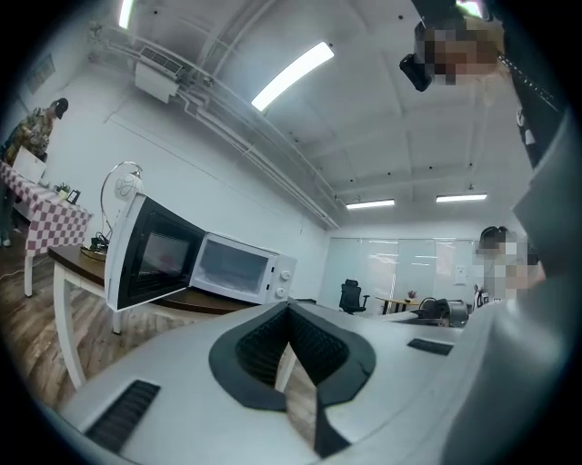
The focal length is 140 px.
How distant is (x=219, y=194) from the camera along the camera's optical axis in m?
2.359

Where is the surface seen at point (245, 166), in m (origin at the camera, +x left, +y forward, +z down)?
(0.973, 2.705, -1.410)

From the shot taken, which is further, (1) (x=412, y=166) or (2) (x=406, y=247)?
(2) (x=406, y=247)

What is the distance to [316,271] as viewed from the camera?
438.6 centimetres

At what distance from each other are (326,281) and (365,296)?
165.0 cm

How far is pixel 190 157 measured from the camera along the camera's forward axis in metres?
1.922

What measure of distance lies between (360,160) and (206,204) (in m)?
3.517

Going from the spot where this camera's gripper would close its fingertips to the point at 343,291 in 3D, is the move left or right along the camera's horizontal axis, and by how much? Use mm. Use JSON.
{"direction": "right", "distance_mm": 1185}

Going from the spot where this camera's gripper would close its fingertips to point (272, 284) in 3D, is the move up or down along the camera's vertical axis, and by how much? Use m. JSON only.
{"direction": "down", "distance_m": 0.173}

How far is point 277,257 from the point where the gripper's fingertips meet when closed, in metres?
0.506

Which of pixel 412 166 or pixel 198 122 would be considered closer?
pixel 198 122

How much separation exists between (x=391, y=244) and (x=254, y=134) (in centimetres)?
443.0

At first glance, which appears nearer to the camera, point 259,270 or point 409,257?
point 259,270

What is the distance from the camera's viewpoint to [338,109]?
1959 millimetres

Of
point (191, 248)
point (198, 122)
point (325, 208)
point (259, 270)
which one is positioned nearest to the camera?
point (191, 248)

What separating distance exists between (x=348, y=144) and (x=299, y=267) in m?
3.393

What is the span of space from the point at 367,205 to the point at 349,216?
1424 mm

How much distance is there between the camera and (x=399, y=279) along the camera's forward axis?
297.8 centimetres

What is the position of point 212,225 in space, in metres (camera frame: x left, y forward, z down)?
(1.429, 2.285, -0.116)

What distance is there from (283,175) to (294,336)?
3004mm

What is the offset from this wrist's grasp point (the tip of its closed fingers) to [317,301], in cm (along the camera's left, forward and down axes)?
(-86.3, 408.3, 222.4)

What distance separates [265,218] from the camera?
10.223 ft

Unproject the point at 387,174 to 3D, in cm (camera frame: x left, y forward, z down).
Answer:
(-255.9, 304.8, -152.4)

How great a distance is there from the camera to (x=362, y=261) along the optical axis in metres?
3.788

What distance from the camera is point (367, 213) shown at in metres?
4.140

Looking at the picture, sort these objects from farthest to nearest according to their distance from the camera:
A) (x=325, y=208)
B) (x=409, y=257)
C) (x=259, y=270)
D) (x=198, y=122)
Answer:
(x=325, y=208), (x=409, y=257), (x=198, y=122), (x=259, y=270)

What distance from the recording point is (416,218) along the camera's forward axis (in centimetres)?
312.0
